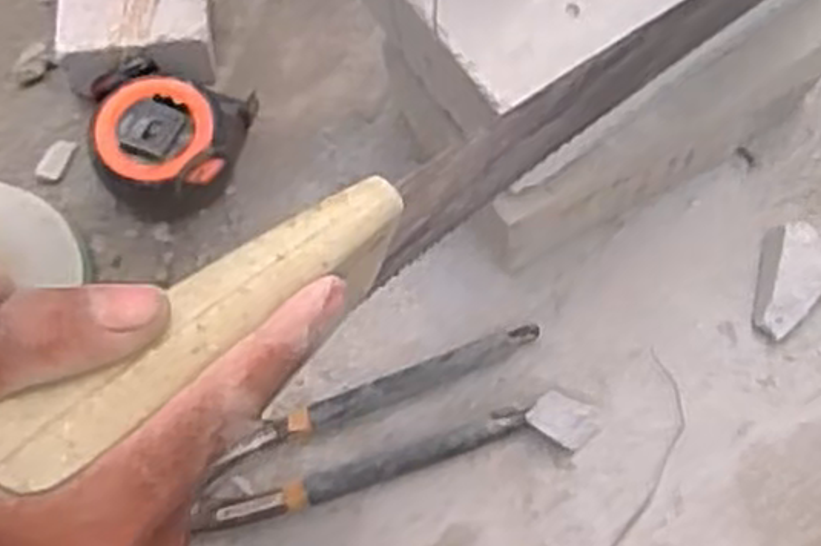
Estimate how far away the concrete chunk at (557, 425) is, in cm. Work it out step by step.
Opposite edges: (536, 399), (593, 438)
Real size ≈ 3.4 cm
Size in pixels = √((593 − 536)² + (438 − 399)²) = 69 px
Focal length ≈ 1070 px
Distance from the camera = focal length × real size ÷ size in pixels = 1070 × 3.4 ÷ 69 = 52.7 cm
